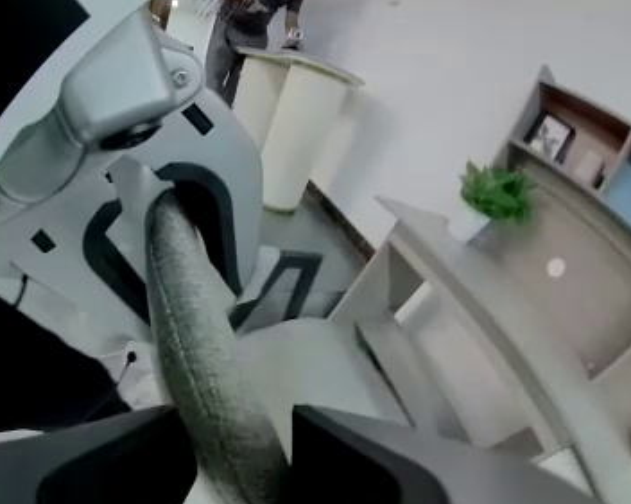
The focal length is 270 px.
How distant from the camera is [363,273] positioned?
0.82m

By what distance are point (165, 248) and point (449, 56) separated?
1429 mm

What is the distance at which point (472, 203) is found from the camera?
74.1 cm

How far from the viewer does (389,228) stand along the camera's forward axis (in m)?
1.30

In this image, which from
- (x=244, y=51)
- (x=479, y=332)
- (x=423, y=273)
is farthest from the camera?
(x=244, y=51)

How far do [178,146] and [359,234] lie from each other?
1.41 metres

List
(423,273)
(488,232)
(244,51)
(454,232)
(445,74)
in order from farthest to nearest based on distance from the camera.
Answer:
(244,51) > (445,74) > (488,232) > (454,232) > (423,273)

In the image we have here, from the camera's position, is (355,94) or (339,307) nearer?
(339,307)

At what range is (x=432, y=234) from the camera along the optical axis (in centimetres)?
71.1

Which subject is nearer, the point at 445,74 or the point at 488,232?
the point at 488,232

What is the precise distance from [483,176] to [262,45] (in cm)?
189.6

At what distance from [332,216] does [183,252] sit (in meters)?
1.58

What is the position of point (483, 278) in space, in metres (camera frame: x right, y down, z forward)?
(0.399, 0.057, 0.623)

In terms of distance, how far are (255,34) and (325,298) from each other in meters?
1.95

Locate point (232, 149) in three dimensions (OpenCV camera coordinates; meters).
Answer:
(-0.028, -0.037, 0.090)

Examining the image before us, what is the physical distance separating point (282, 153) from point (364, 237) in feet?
1.93

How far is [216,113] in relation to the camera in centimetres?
8.0

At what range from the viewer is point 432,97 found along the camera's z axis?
112.5 centimetres

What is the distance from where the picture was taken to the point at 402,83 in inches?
49.55

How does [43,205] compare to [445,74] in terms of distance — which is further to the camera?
[445,74]

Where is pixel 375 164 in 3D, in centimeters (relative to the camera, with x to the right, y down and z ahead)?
(31.4, -44.6, 139.7)

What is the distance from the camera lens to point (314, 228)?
1476mm

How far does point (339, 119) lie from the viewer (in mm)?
1653
